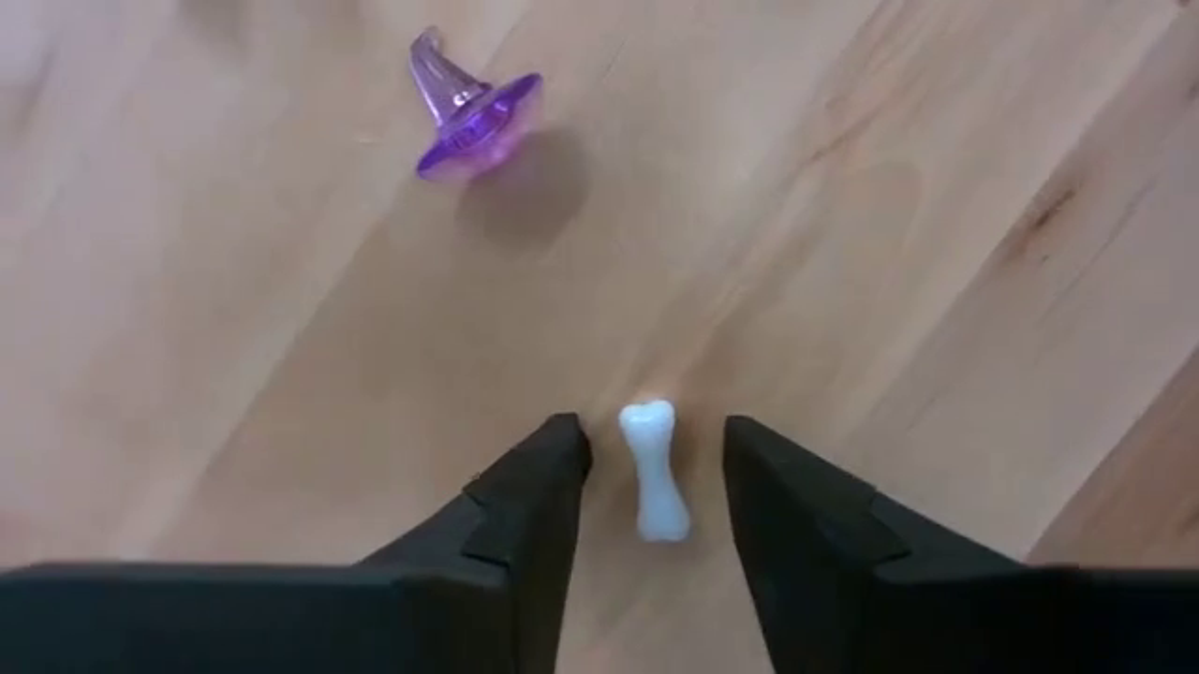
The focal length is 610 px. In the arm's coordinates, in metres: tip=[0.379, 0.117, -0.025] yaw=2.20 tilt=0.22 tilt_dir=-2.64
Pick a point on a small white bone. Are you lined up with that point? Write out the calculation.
Small white bone: at (652, 467)
Going straight down, the gripper lands at: (659, 447)
Offset right in the image ≈ -0.003 m
Offset up in the image ≈ 0.002 m
Image right, in the arm's axes = (cos(yaw), sin(yaw)) = (cos(2.20), sin(2.20)) = (-0.589, 0.808)
Image up, in the arm's axes = (-sin(yaw), cos(yaw)) = (-0.808, -0.589)
Move = offset right * image right + offset up * image up = -0.003 * (-0.589, 0.808) + 0.002 * (-0.808, -0.589) = (0.000, -0.004) m
Target = tip + move = (0.379, 0.117) + (0.000, -0.004) = (0.379, 0.113) m
Length of the move = sqrt(0.000^2 + (-0.004)^2) = 0.004 m
Lined up (within 0.02 m)? 0.004 < 0.02, so yes
